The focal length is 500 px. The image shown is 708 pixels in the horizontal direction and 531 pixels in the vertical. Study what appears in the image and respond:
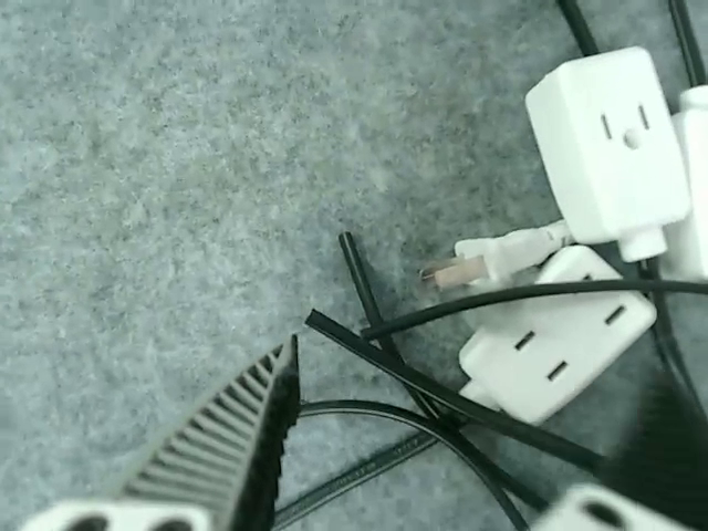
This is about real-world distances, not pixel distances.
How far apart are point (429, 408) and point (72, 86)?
154 millimetres

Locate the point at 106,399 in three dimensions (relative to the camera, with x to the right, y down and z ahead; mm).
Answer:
(-78, 43, 161)

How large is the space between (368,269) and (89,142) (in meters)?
0.100

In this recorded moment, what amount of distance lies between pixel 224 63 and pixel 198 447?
12.4cm

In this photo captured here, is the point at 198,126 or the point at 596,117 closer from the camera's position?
the point at 596,117

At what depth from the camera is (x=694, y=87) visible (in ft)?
0.494

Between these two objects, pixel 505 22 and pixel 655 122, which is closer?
pixel 655 122

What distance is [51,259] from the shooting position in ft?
0.537

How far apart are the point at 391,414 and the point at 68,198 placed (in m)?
0.125

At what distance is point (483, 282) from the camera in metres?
0.136

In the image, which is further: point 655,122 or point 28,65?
point 28,65

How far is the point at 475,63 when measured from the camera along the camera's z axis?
156 mm

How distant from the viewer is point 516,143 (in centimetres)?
15.4

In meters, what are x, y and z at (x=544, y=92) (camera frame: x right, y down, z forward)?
(0.053, -0.048, 0.137)

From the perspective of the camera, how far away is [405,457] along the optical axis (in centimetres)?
15.2

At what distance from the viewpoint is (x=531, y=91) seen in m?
0.141

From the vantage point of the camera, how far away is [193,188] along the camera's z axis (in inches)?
6.34

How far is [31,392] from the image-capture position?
16.3 cm

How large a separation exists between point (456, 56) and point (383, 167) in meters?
0.041

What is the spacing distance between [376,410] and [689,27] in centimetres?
15.0

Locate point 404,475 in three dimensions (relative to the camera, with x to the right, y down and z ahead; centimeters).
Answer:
(1.6, 6.4, 15.4)
